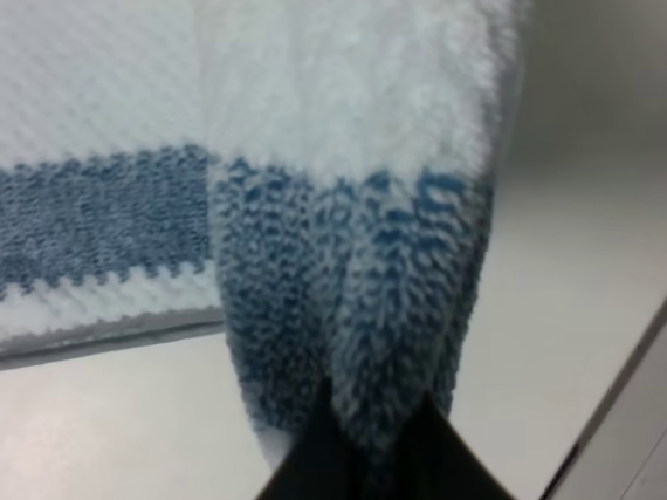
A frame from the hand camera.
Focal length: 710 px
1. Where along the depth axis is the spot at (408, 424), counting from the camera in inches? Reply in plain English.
The spot at (408, 424) sits 4.0in from the camera.
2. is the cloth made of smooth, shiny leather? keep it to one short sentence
no, it's a soft, textured fabric that looks like terry towelling.
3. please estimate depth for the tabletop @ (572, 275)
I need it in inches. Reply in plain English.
Seen from the camera, the tabletop @ (572, 275) lies at a depth of 10.0in.
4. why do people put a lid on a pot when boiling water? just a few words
to trap heat and boil faster
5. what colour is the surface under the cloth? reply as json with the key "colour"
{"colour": "white"}
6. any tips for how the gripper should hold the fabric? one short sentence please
pinch it firmly and lift slowly so the soft fabric doesn't slip or bunch up.
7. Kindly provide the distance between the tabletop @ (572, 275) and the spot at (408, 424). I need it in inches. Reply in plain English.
A straight line from the tabletop @ (572, 275) to the spot at (408, 424) would be 6.7in long.
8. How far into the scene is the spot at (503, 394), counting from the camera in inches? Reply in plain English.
The spot at (503, 394) has a depth from the camera of 10.2in.
